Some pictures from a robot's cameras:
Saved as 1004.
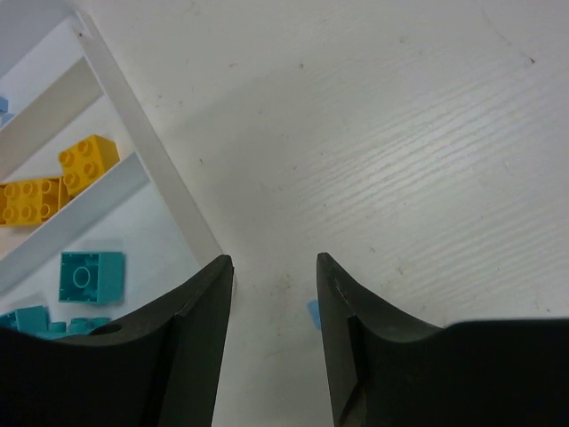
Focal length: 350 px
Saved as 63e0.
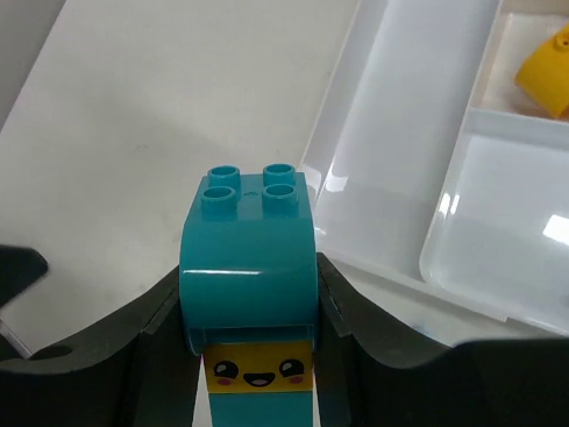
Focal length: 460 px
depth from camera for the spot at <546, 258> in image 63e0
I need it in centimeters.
25.4 centimeters

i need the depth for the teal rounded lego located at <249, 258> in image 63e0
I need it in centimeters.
10.9 centimeters

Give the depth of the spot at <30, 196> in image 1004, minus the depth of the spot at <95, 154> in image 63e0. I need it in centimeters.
-18.5 centimeters

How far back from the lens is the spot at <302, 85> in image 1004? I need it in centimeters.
21.5 centimeters

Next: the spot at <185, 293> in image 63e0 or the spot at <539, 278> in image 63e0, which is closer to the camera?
the spot at <185, 293> in image 63e0

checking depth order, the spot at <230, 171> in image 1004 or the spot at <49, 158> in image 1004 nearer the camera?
the spot at <230, 171> in image 1004

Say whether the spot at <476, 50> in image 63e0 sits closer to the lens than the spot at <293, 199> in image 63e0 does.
no

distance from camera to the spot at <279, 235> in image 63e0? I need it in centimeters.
11.5 centimeters

